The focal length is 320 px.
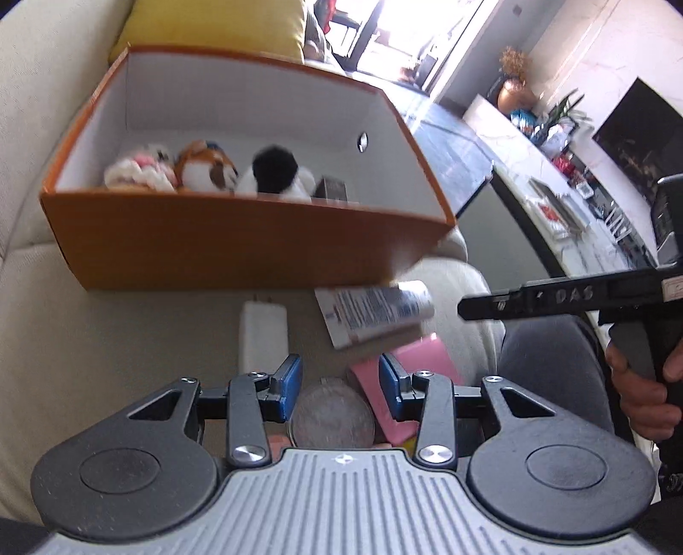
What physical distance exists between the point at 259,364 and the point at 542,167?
2.307 meters

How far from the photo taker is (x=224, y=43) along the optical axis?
17.94 inches

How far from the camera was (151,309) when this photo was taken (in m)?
0.216

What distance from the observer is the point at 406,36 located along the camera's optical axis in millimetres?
2225

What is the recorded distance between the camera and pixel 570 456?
51mm

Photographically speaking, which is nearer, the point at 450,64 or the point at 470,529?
the point at 470,529

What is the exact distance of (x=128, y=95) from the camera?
0.216m

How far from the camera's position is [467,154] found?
1934 mm

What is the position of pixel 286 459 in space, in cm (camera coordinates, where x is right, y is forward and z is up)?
(-1.3, 6.0, -3.7)

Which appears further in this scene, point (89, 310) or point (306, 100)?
point (306, 100)

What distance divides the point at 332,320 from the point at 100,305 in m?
0.196

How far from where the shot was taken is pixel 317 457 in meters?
0.061

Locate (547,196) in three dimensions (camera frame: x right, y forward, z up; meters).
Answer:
(0.594, 0.776, 0.262)

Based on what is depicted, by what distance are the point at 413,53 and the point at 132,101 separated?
3.083m

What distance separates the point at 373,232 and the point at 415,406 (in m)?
0.136

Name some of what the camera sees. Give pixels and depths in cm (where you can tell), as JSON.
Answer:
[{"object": "tube", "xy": [376, 314], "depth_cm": 27.9}, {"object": "beige sofa", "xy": [51, 350]}]

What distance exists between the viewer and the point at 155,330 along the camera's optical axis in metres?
0.210

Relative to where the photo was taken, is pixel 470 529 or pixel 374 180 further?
pixel 374 180
